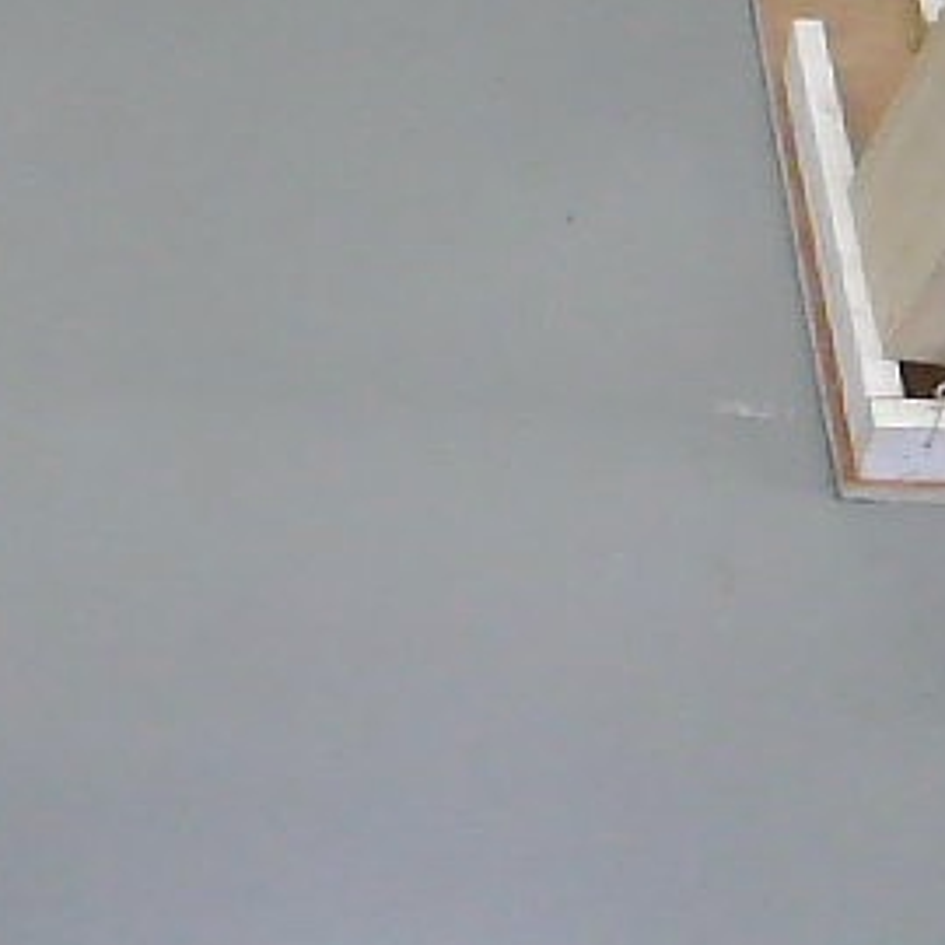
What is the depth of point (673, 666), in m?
1.44
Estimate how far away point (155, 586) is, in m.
1.49
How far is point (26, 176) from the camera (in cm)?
182.7
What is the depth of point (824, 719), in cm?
140.9
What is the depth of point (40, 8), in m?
2.01
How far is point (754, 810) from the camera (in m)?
1.37
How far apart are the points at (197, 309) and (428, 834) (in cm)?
58.4
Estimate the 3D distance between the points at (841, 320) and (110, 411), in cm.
68.9
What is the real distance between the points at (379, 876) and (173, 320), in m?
0.60
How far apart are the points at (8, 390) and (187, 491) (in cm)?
21.1
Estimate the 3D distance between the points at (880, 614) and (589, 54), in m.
0.76
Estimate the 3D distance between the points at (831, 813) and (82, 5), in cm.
123.9
